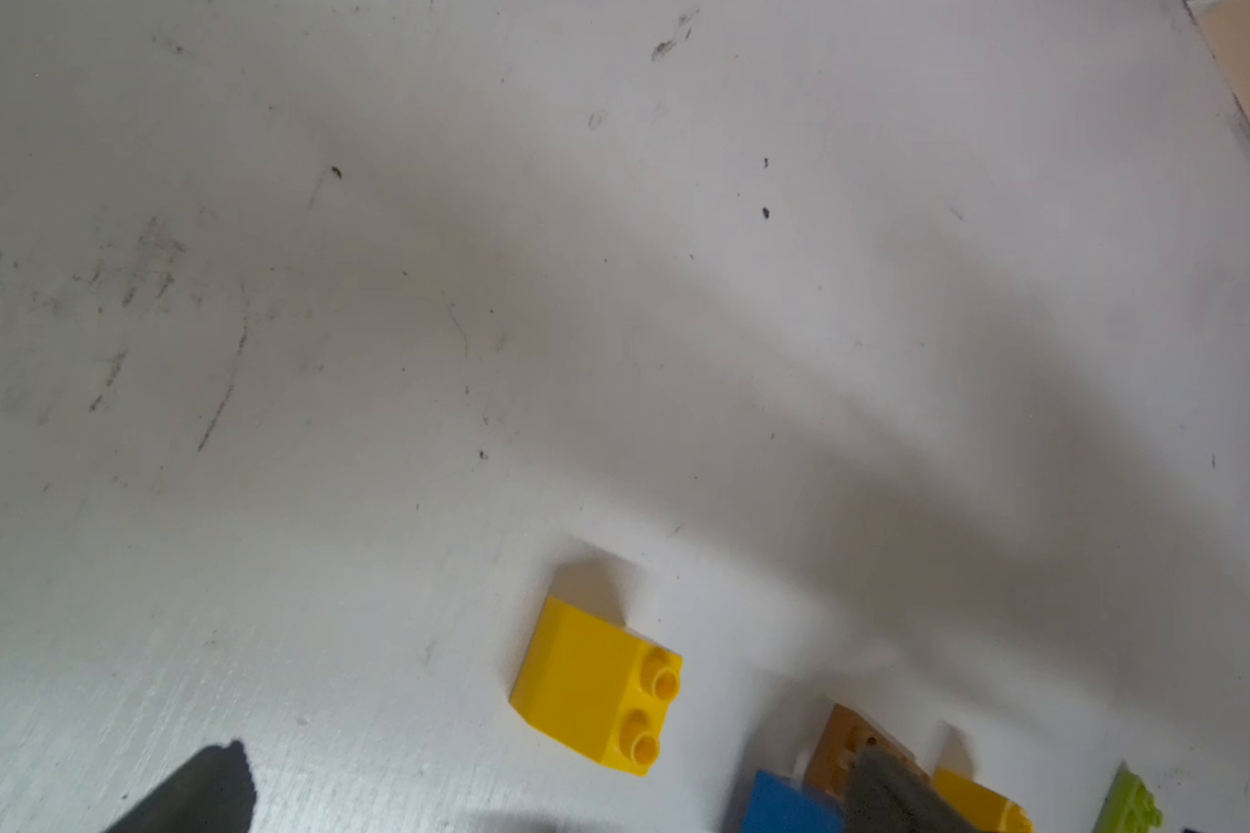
the yellow brick at (599, 684) grip opening ... 40 millimeters
